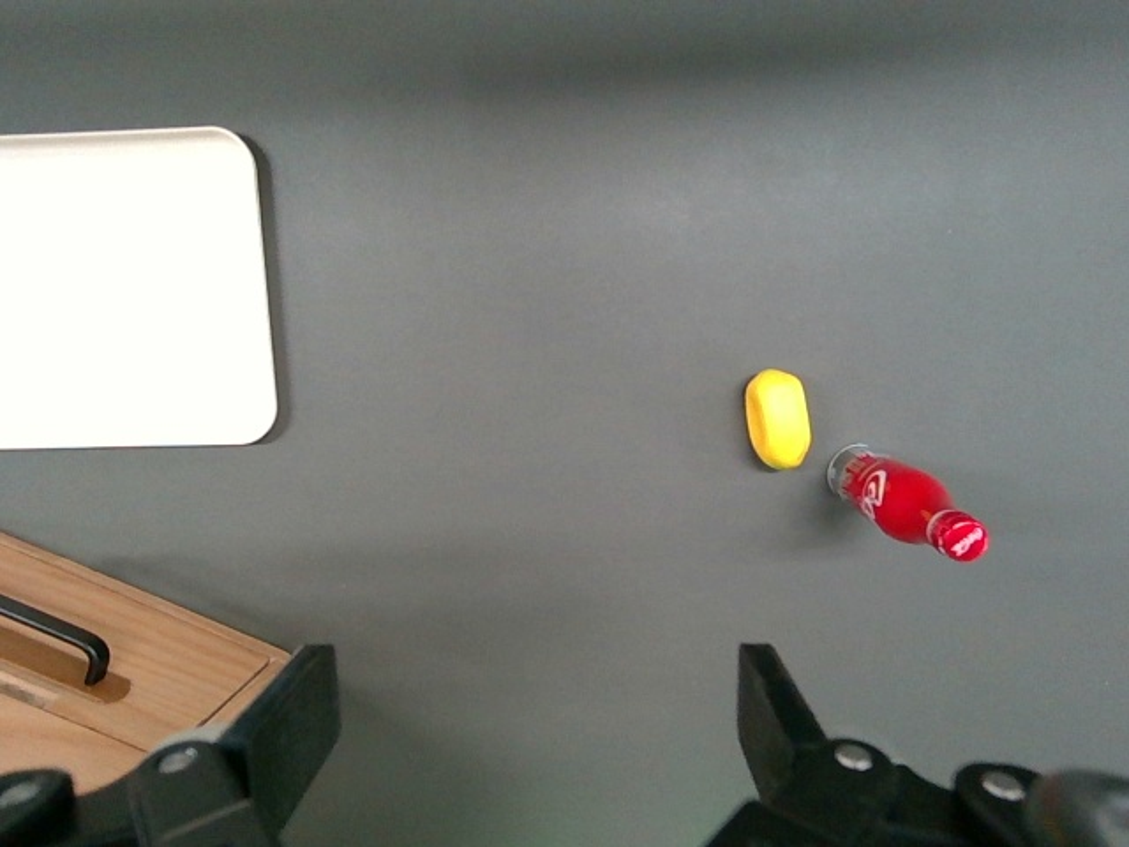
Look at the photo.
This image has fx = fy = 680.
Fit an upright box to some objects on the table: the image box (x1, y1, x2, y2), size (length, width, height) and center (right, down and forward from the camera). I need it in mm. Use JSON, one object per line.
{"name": "red bottle", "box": [827, 445, 990, 563], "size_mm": [43, 40, 184], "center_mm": [235, 51, 490]}
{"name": "yellow soap bar", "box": [744, 369, 811, 469], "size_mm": [76, 45, 44], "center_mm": [174, -5, 557]}

